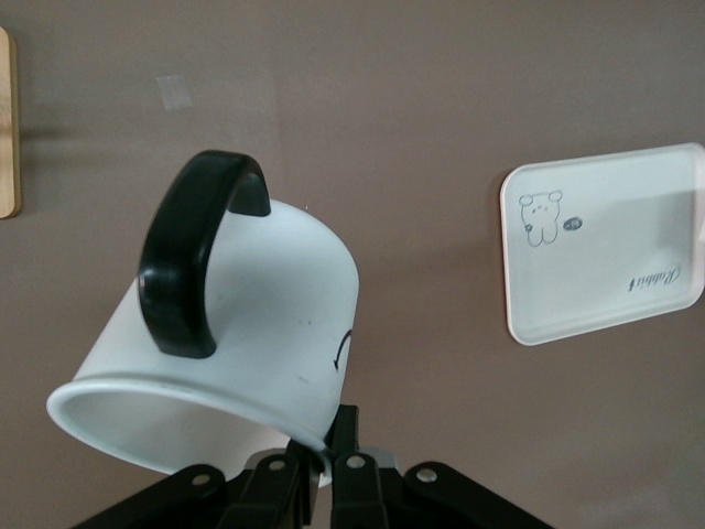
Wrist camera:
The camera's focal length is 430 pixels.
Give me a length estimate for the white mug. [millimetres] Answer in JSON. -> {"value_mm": 118}
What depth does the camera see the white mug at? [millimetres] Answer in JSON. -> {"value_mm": 120}
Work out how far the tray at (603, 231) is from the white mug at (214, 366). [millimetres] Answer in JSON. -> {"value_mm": 548}
